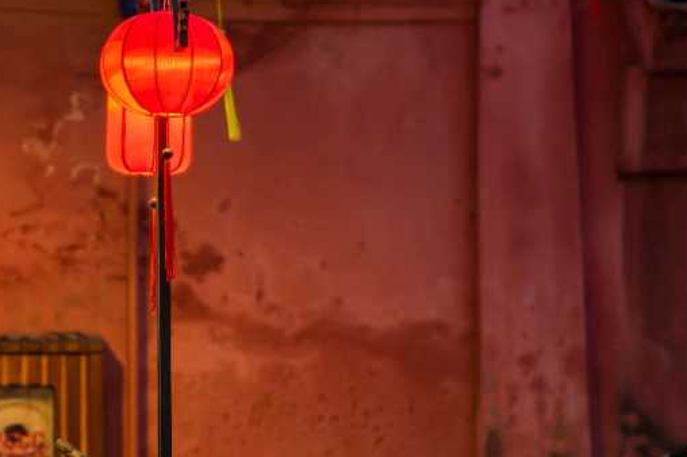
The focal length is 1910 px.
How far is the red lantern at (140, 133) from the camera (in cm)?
736.1
